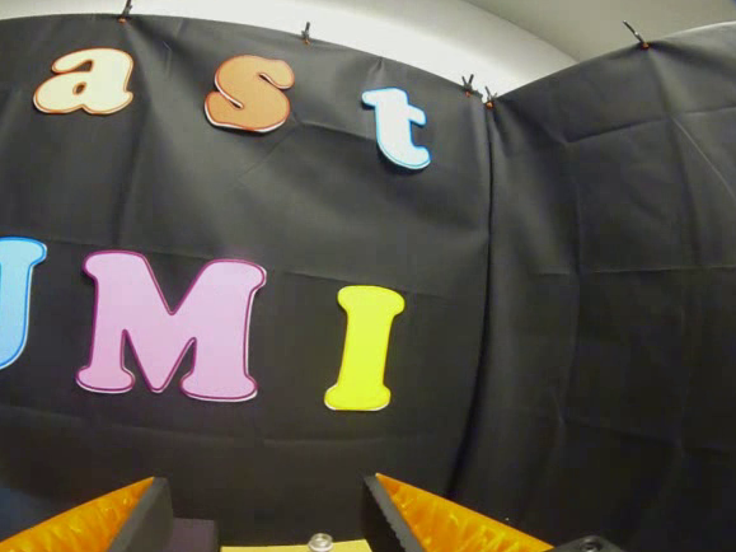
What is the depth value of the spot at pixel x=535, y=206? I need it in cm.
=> 101.3 cm
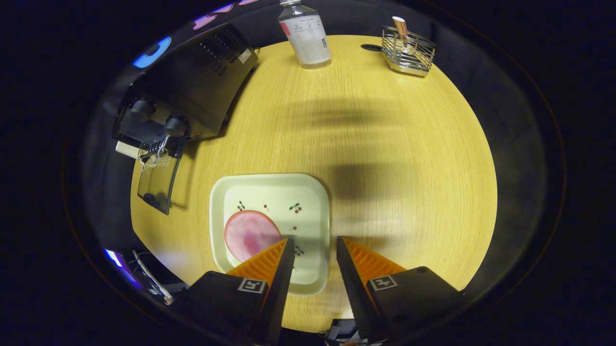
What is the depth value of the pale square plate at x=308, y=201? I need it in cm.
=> 16.3 cm
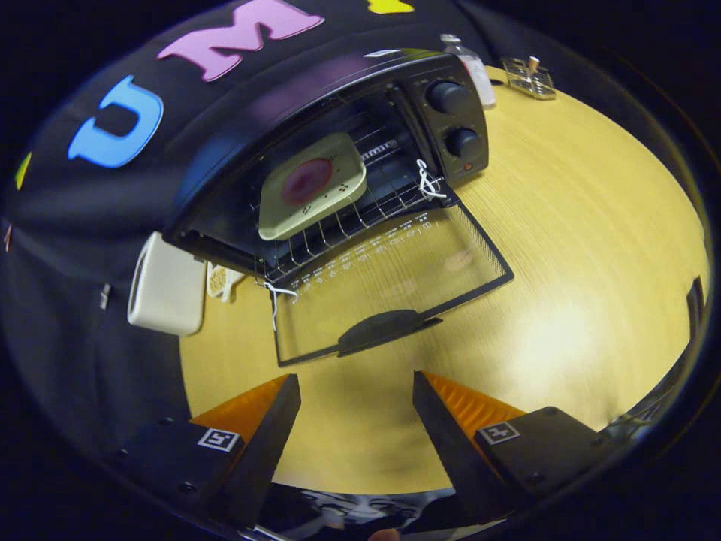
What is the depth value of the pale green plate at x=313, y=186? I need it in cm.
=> 27.2 cm
